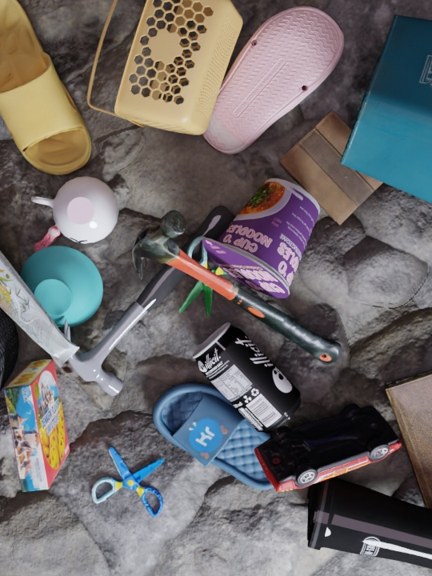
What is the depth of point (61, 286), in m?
1.000
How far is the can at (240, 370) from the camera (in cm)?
100.7
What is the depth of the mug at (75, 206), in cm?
100.0
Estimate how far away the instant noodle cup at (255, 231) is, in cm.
95.8
